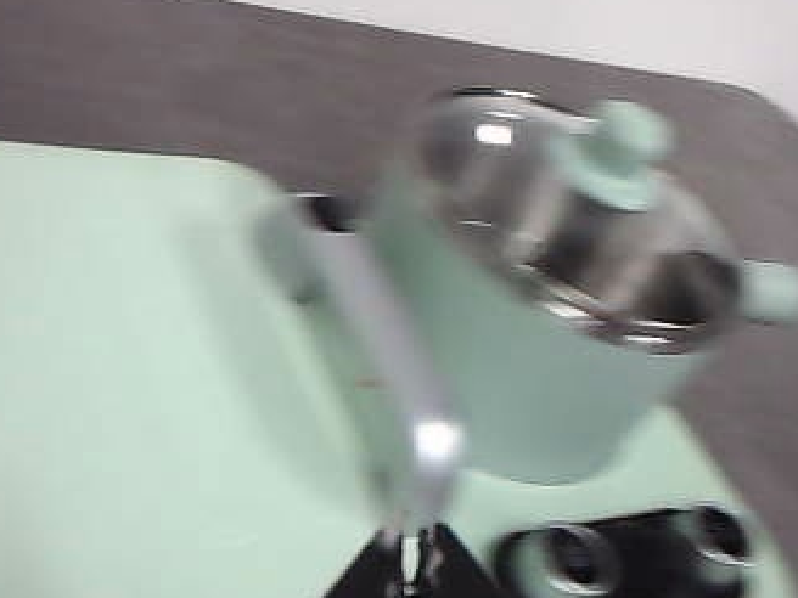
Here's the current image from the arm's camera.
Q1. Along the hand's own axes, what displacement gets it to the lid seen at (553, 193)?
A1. Using the gripper's own axes, the move from the fingertips to the lid seen at (553, 193) is 5.7 cm right, 4.8 cm down and 33.6 cm forward.

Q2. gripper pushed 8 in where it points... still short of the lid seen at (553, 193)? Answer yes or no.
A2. yes

